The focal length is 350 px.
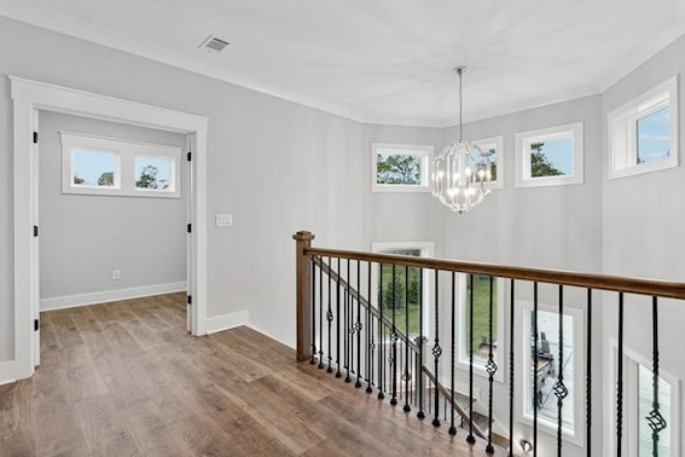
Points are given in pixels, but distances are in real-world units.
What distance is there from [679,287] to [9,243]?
147 inches

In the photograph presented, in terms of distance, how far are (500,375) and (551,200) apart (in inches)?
102

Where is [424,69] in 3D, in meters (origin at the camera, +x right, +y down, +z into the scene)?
(0.85, -1.65, 3.63)

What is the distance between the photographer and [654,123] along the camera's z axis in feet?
11.2

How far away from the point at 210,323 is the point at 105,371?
99cm

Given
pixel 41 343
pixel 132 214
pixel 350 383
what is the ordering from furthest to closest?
pixel 132 214, pixel 41 343, pixel 350 383

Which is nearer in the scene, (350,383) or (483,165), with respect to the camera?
(350,383)

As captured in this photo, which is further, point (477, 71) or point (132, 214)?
point (132, 214)

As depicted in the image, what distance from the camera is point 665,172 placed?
3.09 meters

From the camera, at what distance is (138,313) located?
4.20 metres

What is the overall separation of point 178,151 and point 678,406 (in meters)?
6.43

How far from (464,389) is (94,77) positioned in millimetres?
6175

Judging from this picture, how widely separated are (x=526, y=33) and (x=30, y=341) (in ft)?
14.9

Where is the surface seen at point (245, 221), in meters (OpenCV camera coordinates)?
(-1.06, -0.08, 3.80)

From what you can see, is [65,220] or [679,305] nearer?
[679,305]

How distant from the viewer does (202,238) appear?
11.2 feet

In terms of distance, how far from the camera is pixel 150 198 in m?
5.17

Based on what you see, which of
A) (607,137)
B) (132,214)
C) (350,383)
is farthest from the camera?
(132,214)

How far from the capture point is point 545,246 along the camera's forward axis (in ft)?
15.6

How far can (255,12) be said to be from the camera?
255 centimetres

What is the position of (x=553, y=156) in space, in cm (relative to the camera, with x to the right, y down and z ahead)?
(285, -97, 478)

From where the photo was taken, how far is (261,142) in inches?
155

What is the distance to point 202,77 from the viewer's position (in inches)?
134
